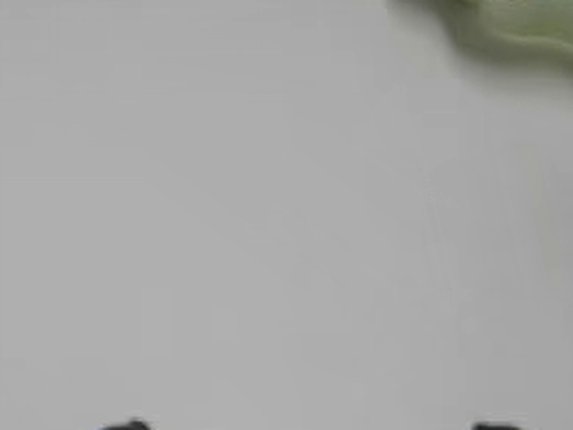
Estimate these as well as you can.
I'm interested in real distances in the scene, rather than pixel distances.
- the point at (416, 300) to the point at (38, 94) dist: 0.228m
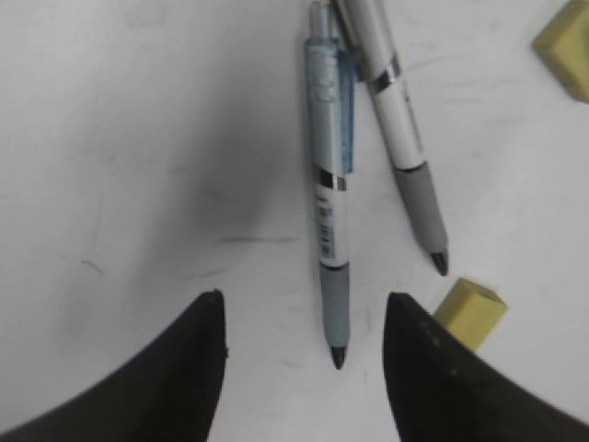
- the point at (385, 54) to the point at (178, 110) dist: 0.074m
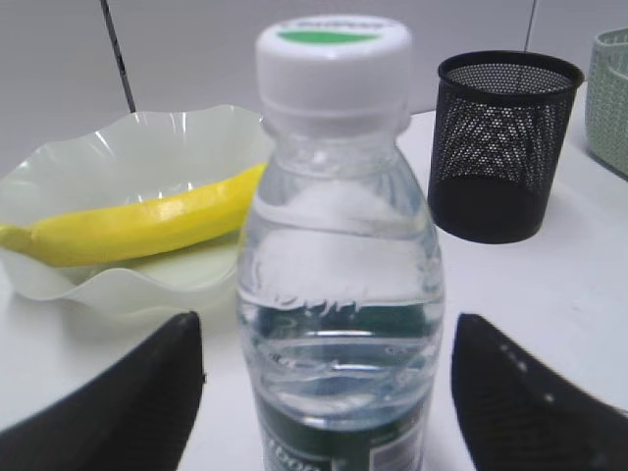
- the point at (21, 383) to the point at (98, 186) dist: 0.152m
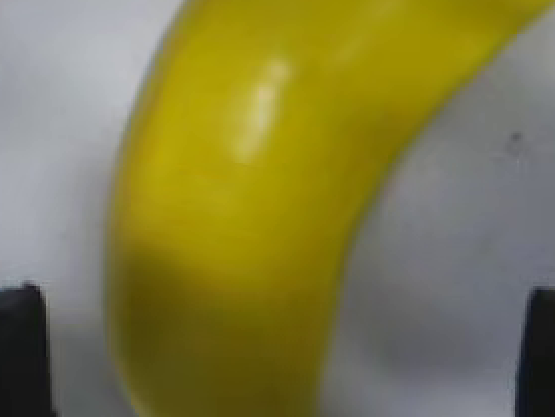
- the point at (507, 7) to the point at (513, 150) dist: 0.030m
